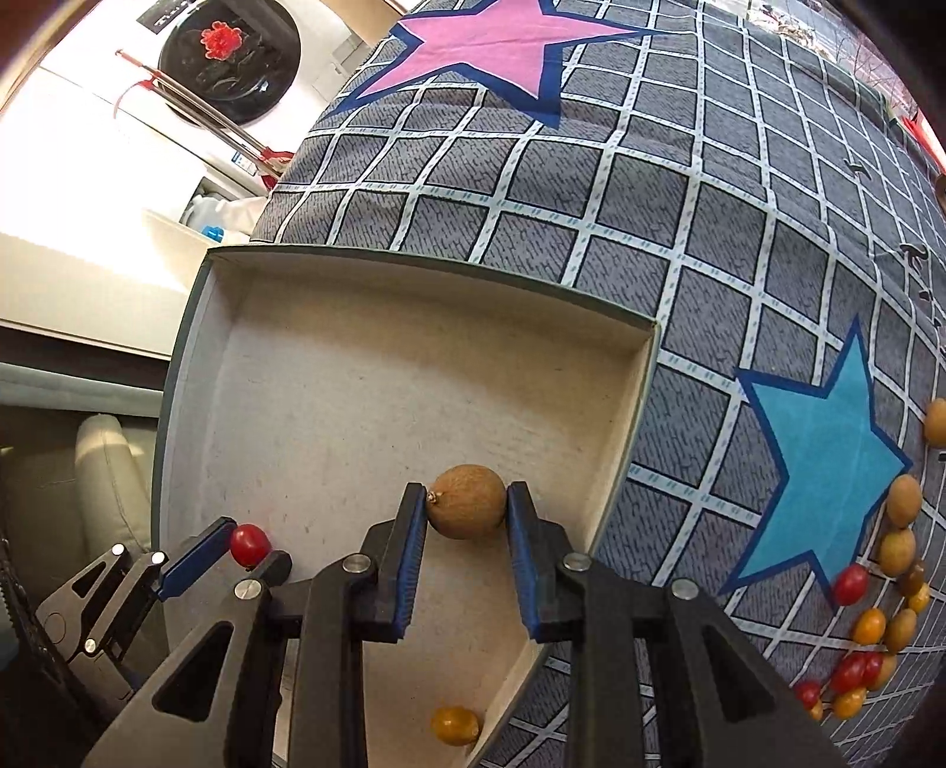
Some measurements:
The z-distance from the camera to the brown round fruit located at [467, 497] is 0.110 m.
The brown round fruit located at [467, 497] has a width of 0.025 m.
